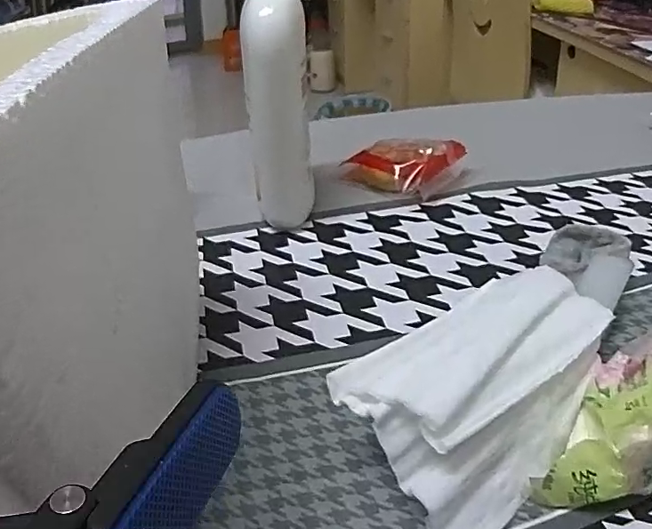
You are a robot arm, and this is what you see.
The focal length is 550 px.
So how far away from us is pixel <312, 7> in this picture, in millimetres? 2644 millimetres
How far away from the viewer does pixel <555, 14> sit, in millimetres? 849 millimetres
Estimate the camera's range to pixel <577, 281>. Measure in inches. 8.9 inches
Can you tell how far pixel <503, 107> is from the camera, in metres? 0.467 metres
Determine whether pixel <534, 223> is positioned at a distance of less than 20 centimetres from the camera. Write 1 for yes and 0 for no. 0
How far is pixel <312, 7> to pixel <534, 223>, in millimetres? 2681 millimetres
